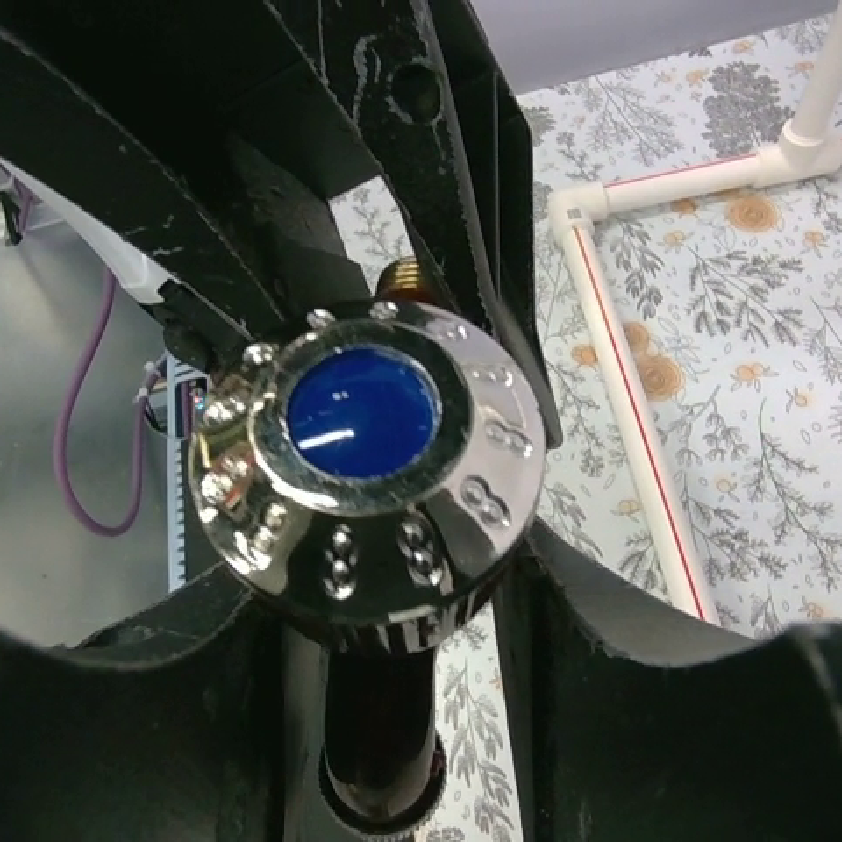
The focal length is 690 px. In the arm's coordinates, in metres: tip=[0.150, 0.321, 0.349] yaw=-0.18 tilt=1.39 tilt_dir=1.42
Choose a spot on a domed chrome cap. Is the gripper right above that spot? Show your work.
Domed chrome cap: at (367, 456)
Spot straight below the gripper: (406, 504)
Error right in the image ~ 0.007 m, ignoring height (the point only appears left of the landing spot because of the viewpoint)
Error up in the image ~ -0.020 m, ignoring height (the point only appears above the landing spot because of the viewpoint)
Image right, in the arm's axes = (cos(yaw), sin(yaw)) = (cos(-0.18), sin(-0.18)) = (0.984, -0.179)
Image up, in the arm's axes = (-sin(yaw), cos(yaw)) = (0.179, 0.984)
Move = error right * image right + error up * image up = 0.007 * (0.984, -0.179) + (-0.020) * (0.179, 0.984) = (0.003, -0.021) m
New position = tip + move = (0.150, 0.321) + (0.003, -0.021) = (0.153, 0.300) m
Distance to move = sqrt(0.003**2 + (-0.021)**2) = 0.021 m
Lined up (within 0.02 m)? 0.021 >= 0.02, so no
